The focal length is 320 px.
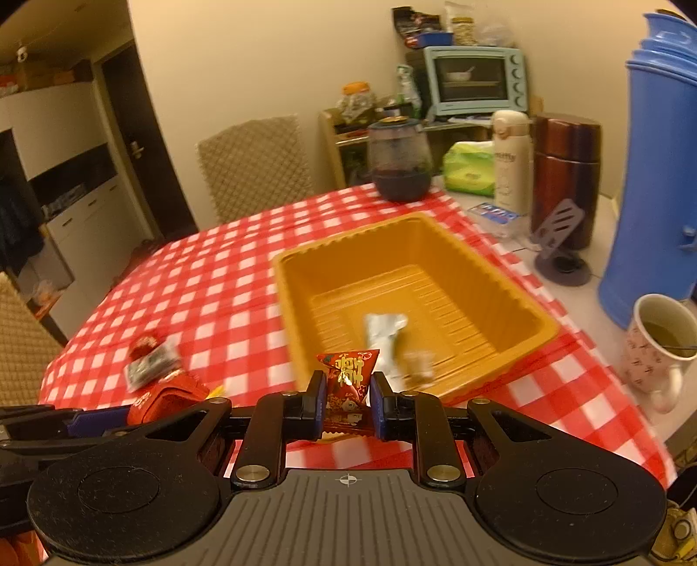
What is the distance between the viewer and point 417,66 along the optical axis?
1.038m

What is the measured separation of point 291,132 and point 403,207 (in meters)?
0.784

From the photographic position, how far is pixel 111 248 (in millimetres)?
2244

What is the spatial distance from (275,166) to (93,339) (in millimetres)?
960

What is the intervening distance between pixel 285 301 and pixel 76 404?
377 mm

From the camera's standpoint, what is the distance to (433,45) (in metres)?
0.911

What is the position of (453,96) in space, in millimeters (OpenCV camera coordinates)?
(411, -797, 1038)

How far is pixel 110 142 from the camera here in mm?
2214

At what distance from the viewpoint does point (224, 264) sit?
56.6 centimetres

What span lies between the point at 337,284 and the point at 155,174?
314.0cm

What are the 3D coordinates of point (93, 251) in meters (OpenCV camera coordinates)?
(-2.023, -0.394, 1.997)

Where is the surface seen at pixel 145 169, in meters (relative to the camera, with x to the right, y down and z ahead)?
(-1.996, -1.303, 2.581)

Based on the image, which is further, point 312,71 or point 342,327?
point 312,71

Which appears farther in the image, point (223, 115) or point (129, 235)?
point (129, 235)

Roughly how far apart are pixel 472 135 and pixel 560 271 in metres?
0.973

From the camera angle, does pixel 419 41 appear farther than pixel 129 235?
No

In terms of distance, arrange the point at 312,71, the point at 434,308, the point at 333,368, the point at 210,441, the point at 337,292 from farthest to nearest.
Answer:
the point at 312,71, the point at 337,292, the point at 434,308, the point at 333,368, the point at 210,441

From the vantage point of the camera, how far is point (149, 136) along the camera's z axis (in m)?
2.399

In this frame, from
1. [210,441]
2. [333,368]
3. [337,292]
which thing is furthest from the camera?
[337,292]

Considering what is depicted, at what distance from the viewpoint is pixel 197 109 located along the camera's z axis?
1168 millimetres

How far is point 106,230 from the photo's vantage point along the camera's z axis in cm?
217.7

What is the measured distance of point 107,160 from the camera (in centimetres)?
225.5

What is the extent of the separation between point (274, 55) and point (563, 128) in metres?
1.284
